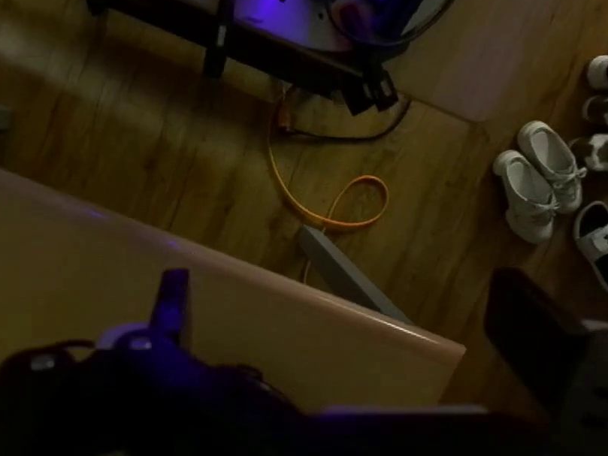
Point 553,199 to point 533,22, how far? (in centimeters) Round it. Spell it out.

ninety-seven centimetres

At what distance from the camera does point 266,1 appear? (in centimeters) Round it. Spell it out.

fifty-three centimetres

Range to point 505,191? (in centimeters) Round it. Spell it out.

one hundred forty-eight centimetres

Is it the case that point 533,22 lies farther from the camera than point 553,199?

no

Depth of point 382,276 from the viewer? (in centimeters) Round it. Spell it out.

one hundred fifty-two centimetres

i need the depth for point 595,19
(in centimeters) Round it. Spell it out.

one hundred fifty centimetres

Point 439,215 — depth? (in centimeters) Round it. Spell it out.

one hundred fifty-one centimetres

